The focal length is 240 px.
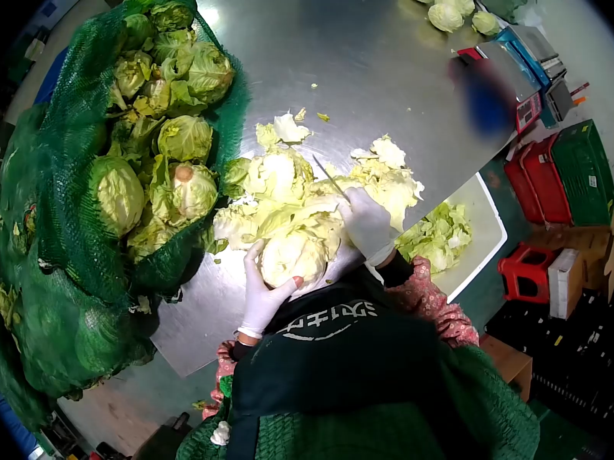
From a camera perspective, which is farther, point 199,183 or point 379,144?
point 379,144

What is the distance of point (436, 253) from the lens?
801mm

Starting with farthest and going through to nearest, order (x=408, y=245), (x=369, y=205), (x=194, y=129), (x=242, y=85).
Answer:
1. (x=408, y=245)
2. (x=242, y=85)
3. (x=194, y=129)
4. (x=369, y=205)

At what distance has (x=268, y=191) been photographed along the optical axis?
456 mm

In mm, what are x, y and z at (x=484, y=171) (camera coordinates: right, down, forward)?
(1245, -433, 1274)

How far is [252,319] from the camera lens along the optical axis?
348mm

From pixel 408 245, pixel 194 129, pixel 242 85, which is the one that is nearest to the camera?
pixel 194 129

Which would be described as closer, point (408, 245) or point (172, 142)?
point (172, 142)

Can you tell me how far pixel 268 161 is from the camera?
0.465 metres

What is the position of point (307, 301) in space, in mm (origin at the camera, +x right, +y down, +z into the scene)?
(1, 134, 428)

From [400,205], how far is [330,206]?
0.185 metres

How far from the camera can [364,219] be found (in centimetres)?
35.3

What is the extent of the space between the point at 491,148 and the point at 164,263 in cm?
83.7

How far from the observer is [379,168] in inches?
16.86

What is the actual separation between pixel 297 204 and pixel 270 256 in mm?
114

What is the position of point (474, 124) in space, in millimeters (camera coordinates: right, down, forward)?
(454, -297, 472)

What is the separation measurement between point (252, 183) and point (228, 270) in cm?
19.5

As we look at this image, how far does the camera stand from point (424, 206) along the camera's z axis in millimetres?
488

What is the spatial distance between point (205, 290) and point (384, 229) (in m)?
0.401

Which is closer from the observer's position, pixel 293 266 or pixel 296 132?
pixel 293 266

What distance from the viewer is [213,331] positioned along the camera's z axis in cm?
48.7

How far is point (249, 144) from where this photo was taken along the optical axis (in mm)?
483

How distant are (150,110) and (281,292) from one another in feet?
1.447
